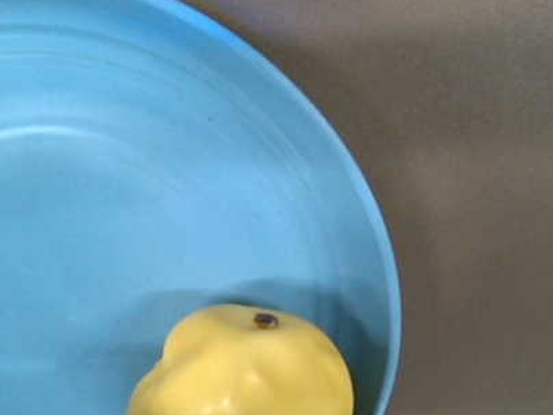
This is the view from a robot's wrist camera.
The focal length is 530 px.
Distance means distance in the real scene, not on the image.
**How far is point (285, 404) from point (130, 329)? A rough figure will do.**
6 centimetres

**What distance separates point (501, 63) from the camera? A rough figure will do.**
15 centimetres

**Roughly how far is point (52, 236) from point (501, 63) in the actual scene? A rough figure will do.**
14 centimetres

**depth of point (481, 22)
A rough figure will do.**
15 centimetres

**How far would I have to move to get from point (470, 185) to point (481, 22) in a straight line? A rough figure will do.**
5 centimetres

